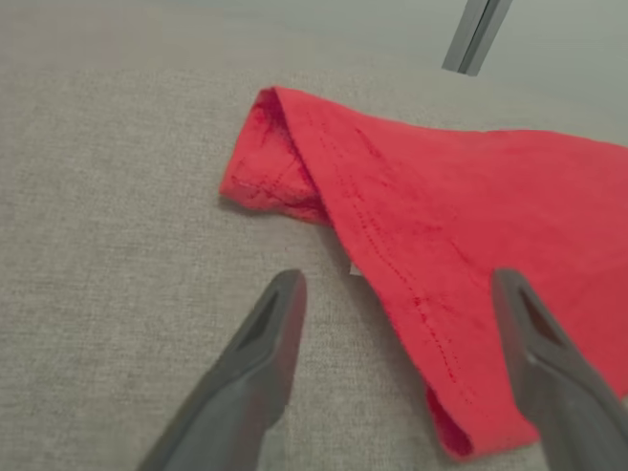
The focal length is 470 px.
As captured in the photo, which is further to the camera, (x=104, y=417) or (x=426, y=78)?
(x=426, y=78)

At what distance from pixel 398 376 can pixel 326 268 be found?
0.050 metres

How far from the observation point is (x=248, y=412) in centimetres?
8.1

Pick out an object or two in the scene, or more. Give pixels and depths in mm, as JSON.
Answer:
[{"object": "garment", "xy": [578, 219], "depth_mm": 204}]

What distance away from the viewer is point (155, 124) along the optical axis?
0.770 ft

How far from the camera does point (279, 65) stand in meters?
0.308

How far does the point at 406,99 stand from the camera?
30.9 cm

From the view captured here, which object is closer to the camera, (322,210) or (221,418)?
(221,418)

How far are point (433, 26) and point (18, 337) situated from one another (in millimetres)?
620

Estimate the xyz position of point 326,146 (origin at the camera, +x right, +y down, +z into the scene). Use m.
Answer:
(0.006, -0.039, 0.212)

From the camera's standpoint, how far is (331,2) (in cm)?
60.1

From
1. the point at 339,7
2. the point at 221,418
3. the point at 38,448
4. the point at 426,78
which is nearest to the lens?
the point at 221,418

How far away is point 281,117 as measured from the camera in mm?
232

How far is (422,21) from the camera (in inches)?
24.46

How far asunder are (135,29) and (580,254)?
0.943 feet

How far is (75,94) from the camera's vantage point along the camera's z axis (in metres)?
0.240

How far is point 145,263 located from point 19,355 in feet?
0.147

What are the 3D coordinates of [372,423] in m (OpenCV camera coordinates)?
(0.019, 0.061, 0.153)
